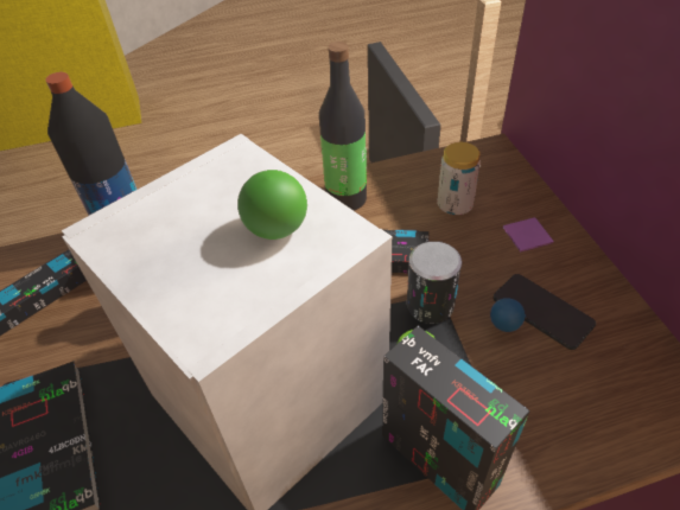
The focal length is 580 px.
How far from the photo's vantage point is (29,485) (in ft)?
2.375

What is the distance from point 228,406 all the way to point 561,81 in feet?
2.527

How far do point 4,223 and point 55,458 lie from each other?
189.3cm

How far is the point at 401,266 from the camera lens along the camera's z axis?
3.092 ft

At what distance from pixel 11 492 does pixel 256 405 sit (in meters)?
0.389

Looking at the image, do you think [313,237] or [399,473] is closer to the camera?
[313,237]

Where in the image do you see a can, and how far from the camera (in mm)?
(432,281), 808 mm

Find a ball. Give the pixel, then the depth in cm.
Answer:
[507, 314], 83.4 cm

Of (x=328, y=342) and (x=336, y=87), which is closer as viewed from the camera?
(x=328, y=342)

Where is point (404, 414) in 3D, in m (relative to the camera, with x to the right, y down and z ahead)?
(0.074, 0.184, 0.670)

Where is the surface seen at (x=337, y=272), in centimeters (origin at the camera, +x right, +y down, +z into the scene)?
(-0.2, 1.6, 54.1)

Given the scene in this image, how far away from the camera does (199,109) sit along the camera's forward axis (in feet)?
9.234

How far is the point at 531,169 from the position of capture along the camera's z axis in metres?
1.118

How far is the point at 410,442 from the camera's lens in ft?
2.314

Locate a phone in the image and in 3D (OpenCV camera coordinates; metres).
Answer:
(547, 312), at (0.315, 0.087, 0.878)

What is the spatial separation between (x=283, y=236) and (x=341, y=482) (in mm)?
353

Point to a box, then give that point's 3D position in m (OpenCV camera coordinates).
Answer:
[30,293], at (-0.481, 0.060, 0.916)

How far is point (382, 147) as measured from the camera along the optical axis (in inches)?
88.59

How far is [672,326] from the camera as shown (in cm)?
84.7

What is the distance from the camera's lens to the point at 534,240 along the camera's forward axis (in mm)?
985

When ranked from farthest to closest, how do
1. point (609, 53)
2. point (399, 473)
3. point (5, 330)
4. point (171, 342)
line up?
point (5, 330) > point (609, 53) > point (399, 473) > point (171, 342)
